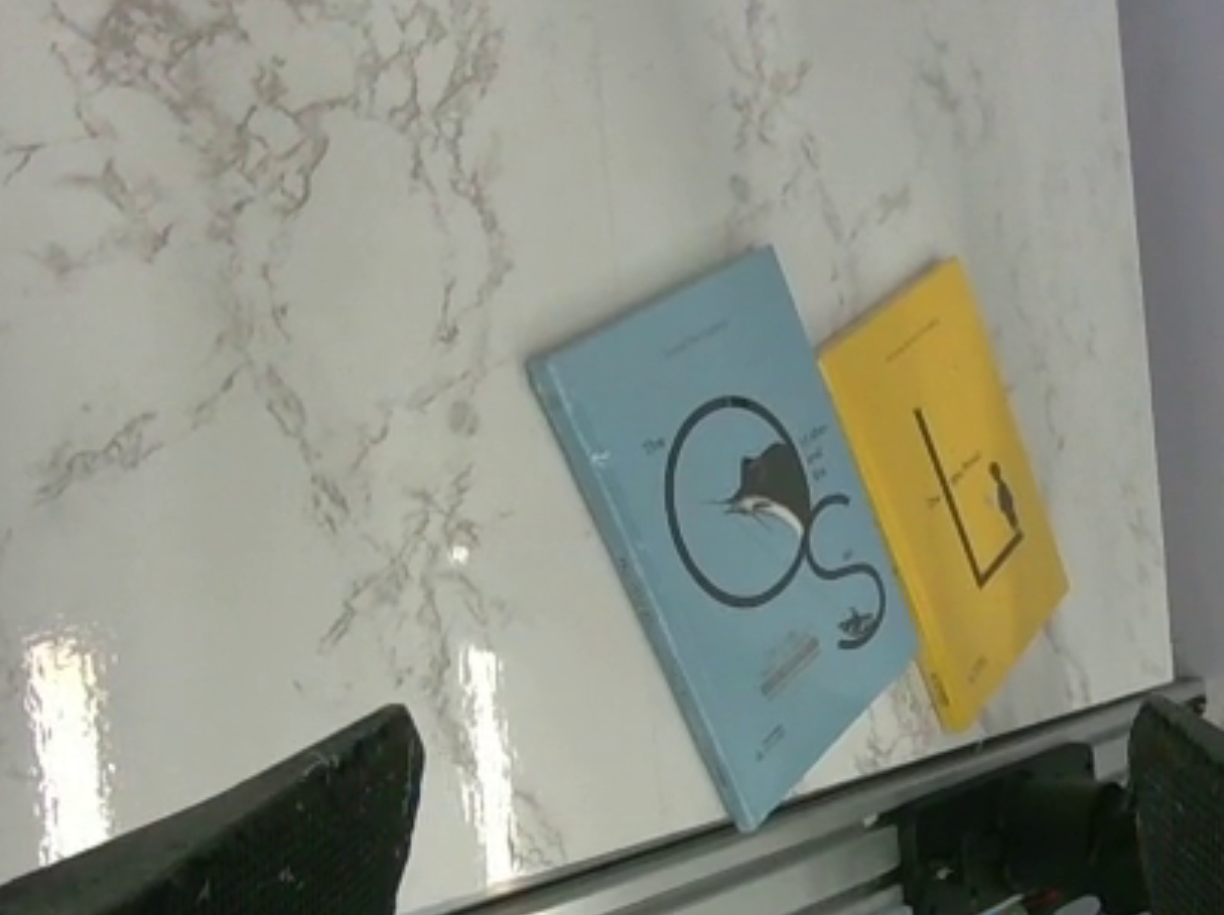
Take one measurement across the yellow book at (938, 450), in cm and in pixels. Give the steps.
True span ≈ 21.6 cm
Opposite edges: (887, 299), (1011, 665)
Apparent span = sqrt((1011 - 887)^2 + (665 - 299)^2) = 386 px
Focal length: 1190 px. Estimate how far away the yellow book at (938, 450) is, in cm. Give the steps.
Depth = focal length * true span / apparent span = 1190 * 21.6 / 386 = 66.6 cm
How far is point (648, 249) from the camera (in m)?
0.496
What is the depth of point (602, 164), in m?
0.480
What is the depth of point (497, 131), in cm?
44.1
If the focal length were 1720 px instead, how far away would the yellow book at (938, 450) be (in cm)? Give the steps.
Depth = focal length * true span / apparent span = 1720 * 21.6 / 386 = 96.2 cm
